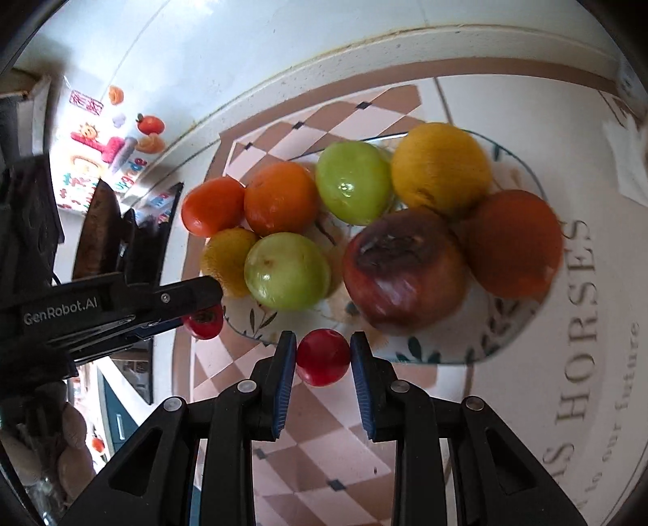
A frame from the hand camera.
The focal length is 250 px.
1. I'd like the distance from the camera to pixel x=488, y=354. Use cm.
10.6cm or so.
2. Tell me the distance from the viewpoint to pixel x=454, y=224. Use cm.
Its depth is about 11.7cm.
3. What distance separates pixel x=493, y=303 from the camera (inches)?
Maybe 4.8in.
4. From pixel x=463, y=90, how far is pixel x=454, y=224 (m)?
0.175m or so.
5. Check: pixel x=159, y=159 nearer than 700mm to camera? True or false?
True
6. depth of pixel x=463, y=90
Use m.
The depth is 0.165m.
